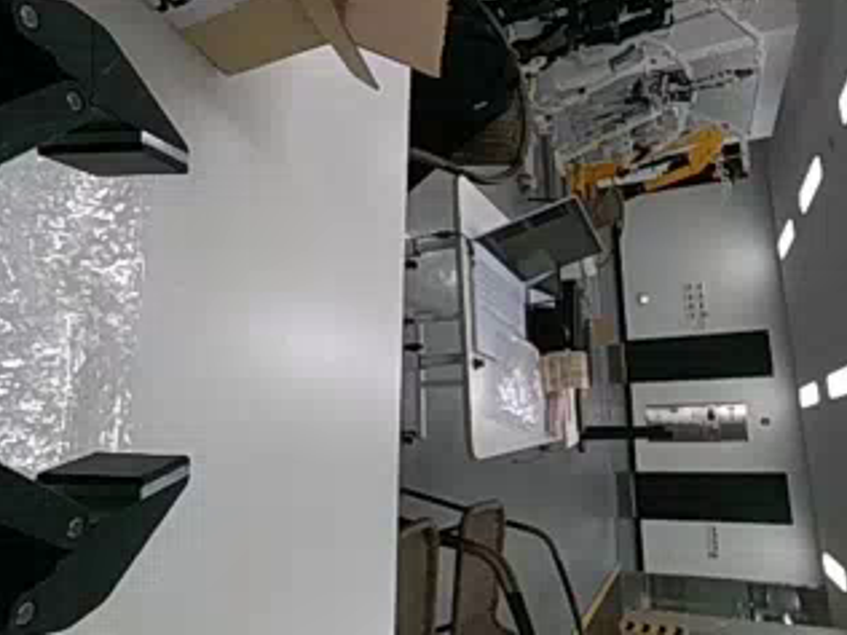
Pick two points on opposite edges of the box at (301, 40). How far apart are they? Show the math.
Physical span ≈ 17.3 cm
Edges: (188, 40), (443, 40)
Apparent span = 443 − 188 = 255 px
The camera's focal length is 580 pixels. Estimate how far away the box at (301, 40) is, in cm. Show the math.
Distance = focal length × physical span ÷ apparent span = 580 × 17.3 ÷ 255 = 39.3 cm
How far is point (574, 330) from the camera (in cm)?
164.2
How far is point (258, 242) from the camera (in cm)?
45.0
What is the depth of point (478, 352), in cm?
119.1
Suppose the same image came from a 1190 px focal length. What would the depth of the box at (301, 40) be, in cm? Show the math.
Distance = focal length × physical span ÷ apparent span = 1190 × 17.3 ÷ 255 = 80.7 cm
